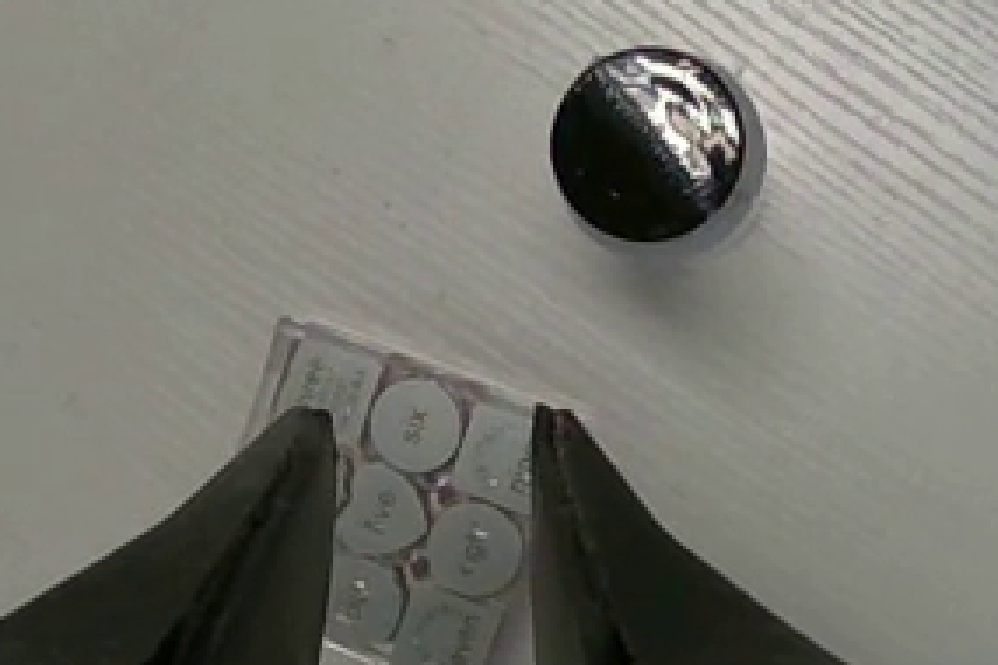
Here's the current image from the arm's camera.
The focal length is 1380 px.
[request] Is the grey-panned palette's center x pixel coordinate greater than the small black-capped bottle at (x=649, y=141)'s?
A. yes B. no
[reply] B
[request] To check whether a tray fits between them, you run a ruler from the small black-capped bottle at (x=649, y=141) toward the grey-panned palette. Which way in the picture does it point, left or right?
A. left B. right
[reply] A
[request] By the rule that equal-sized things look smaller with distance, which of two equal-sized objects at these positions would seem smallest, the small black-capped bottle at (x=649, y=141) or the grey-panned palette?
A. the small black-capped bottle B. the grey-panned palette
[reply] B
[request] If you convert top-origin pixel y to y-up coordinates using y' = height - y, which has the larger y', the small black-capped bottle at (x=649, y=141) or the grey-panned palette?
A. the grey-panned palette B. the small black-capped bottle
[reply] B
